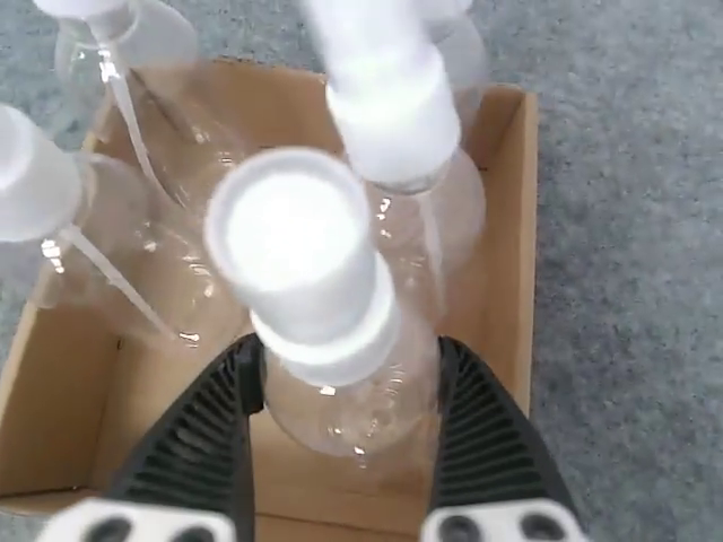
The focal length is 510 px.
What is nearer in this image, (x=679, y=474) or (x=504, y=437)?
(x=504, y=437)

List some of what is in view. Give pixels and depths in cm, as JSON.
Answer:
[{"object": "capped bottle", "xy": [343, 412], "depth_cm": 11.6}, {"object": "box", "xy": [513, 225], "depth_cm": 20.6}]

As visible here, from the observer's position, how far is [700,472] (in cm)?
21.7

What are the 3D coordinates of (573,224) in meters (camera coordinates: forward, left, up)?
(0.256, -0.101, 0.024)

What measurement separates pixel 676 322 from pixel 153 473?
0.772 ft

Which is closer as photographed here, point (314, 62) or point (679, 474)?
point (679, 474)

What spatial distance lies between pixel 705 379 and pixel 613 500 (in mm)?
69

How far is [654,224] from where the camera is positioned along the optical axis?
25.5 cm

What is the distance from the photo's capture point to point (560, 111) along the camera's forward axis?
0.277 m

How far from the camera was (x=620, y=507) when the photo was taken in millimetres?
214

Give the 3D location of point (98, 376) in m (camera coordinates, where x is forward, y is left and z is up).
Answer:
(0.230, 0.122, -0.047)

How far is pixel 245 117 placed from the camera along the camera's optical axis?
25.5 centimetres

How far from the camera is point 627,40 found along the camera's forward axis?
0.953ft

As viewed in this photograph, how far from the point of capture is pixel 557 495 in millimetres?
83

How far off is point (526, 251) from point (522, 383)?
50mm

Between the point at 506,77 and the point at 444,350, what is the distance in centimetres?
21.4

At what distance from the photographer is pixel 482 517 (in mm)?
76

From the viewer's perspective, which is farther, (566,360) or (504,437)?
(566,360)
